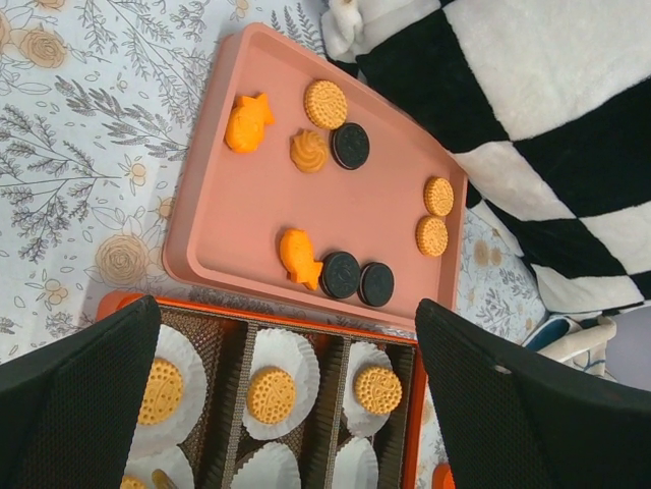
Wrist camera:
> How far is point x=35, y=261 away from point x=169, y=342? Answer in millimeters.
roughly 112 mm
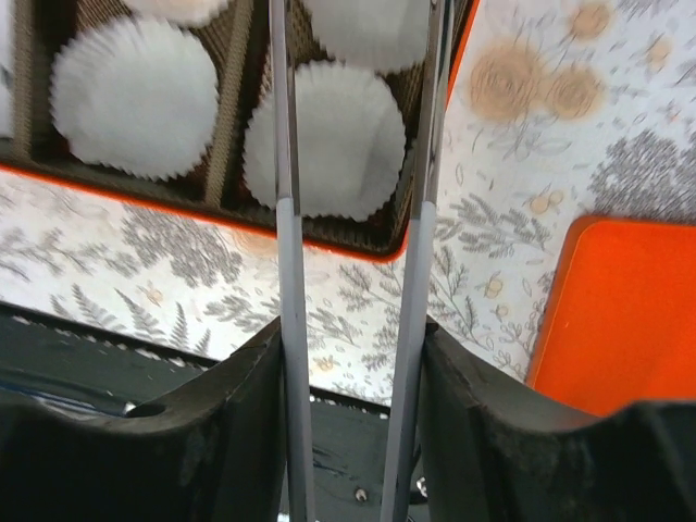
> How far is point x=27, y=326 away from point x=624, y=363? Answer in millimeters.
roughly 429 mm
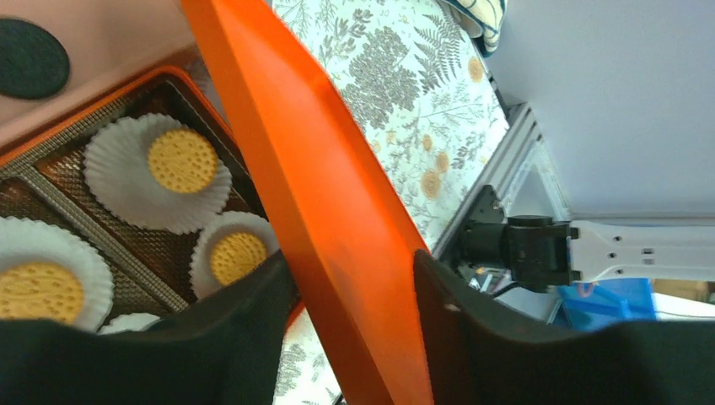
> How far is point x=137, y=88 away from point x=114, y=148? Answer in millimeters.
roughly 47 mm
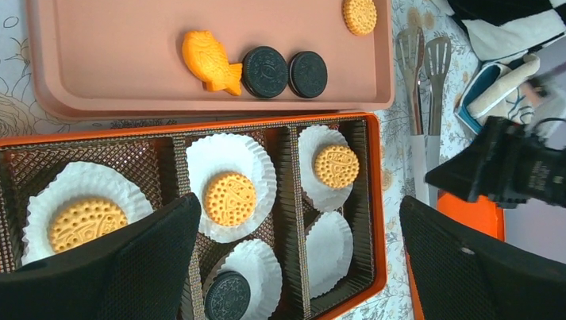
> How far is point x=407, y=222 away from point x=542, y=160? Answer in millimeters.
roughly 300 mm
